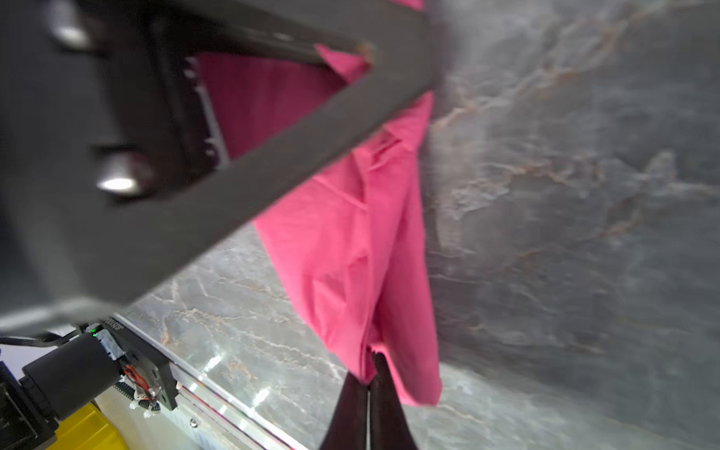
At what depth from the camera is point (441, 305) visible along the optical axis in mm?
93

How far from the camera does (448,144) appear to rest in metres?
0.07

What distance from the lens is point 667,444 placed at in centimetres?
7.4

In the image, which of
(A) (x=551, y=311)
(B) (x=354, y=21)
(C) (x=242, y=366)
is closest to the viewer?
(B) (x=354, y=21)

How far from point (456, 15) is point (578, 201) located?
52 mm

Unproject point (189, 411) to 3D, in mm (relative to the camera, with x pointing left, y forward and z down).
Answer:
(172, 280, 176)

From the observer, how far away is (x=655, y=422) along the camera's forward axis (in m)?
0.07

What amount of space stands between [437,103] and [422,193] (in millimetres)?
24

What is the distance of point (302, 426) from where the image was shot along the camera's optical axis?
177 mm

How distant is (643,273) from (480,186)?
4.2 centimetres

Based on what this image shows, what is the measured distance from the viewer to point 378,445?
2.34 inches

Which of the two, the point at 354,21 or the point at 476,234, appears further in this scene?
the point at 476,234

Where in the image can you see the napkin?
[353, 242]

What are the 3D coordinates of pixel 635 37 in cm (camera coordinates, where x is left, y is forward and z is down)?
(-5.4, 4.9, -3.5)

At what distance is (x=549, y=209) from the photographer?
6.7 cm

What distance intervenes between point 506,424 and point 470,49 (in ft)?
0.38

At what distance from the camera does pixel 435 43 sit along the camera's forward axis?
0.07 m

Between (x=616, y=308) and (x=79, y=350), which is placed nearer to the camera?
(x=616, y=308)
